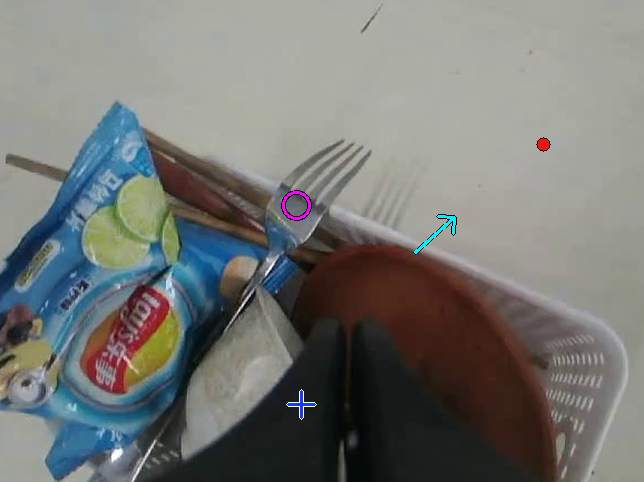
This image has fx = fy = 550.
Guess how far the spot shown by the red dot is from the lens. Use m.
About 0.31 meters

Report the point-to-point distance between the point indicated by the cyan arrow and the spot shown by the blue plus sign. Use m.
About 0.25 meters

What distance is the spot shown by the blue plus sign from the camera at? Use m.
About 0.08 meters

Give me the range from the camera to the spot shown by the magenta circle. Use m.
About 0.26 meters

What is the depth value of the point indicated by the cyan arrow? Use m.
About 0.32 meters

